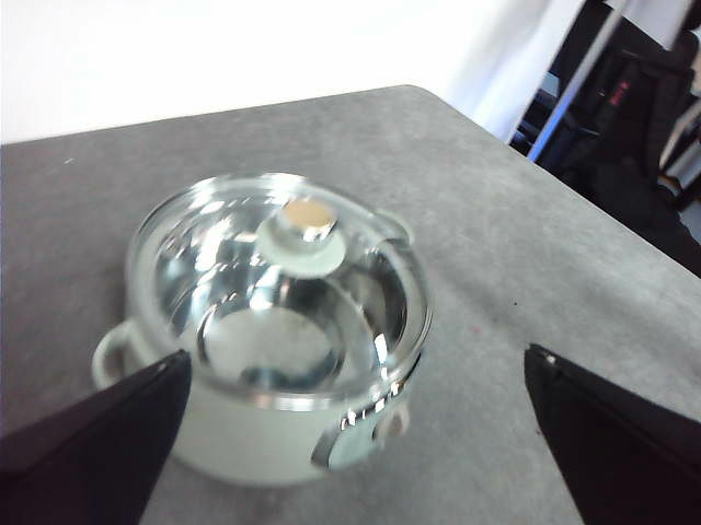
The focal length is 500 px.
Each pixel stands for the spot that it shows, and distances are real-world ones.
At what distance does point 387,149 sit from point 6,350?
631 millimetres

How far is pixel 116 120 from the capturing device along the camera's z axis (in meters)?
0.713

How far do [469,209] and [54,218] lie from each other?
0.573 meters

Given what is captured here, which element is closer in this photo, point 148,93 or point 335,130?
point 148,93

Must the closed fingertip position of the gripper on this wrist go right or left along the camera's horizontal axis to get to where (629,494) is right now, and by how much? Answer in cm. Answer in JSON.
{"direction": "right", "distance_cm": 5.0}

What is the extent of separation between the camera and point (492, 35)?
1.274 meters

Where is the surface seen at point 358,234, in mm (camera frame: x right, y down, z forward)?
(0, -28, 483)

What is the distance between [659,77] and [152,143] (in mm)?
1403

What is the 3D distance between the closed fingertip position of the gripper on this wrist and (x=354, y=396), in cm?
21.5

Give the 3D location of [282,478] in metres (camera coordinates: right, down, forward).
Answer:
(-0.059, 0.165, 0.382)

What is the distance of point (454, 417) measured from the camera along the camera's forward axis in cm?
50.9

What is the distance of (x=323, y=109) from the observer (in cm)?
92.1

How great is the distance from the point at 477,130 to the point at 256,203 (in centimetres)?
69.3

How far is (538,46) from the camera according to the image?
1504 millimetres

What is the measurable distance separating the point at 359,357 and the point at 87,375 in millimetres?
243

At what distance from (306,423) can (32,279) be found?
0.342m

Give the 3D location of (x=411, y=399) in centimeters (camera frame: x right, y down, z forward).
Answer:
(5.4, 14.0, 51.0)

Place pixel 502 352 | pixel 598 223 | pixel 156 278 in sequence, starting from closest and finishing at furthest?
1. pixel 156 278
2. pixel 502 352
3. pixel 598 223

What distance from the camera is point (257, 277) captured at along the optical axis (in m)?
0.509

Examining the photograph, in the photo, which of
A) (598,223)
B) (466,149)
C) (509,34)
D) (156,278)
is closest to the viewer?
(156,278)

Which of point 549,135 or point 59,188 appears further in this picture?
point 549,135

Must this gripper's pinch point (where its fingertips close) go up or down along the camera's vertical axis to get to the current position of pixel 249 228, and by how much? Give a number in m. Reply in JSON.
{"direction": "up", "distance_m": 0.060}

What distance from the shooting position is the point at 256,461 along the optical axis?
0.359 metres

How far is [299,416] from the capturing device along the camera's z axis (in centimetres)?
32.6

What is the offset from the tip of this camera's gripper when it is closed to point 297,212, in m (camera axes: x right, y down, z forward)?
(-0.045, -0.064, 0.231)

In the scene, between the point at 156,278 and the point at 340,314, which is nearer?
the point at 156,278

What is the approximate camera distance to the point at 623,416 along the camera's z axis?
0.092 meters
